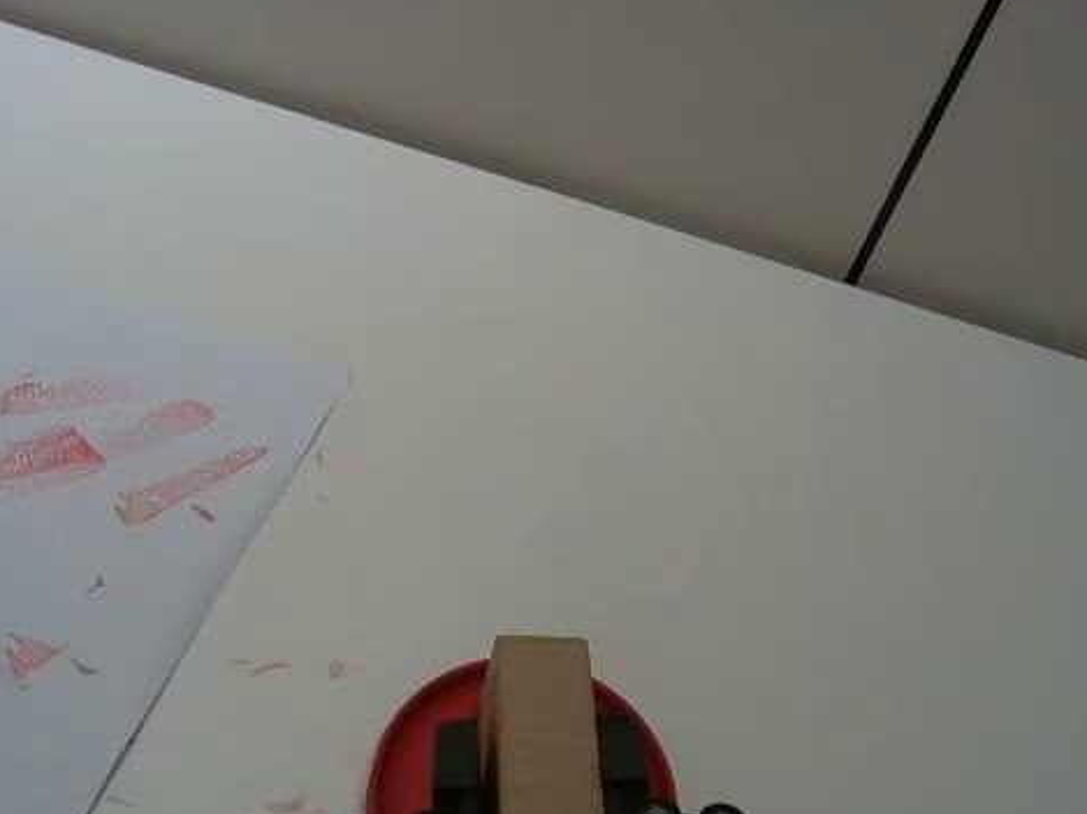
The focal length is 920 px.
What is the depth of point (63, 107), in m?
0.330
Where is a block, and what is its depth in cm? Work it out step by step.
Position in the image: (538, 717)
Endpoints: (485, 780), (599, 780)
Span in the image = 599 - 485 = 114 px
Physical span ≈ 1.9 cm
Distance from the camera = focal length * physical span / span in the image = 920 * 1.9 / 114 = 15.3 cm
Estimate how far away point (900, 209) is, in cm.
32.5
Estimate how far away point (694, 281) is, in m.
0.322
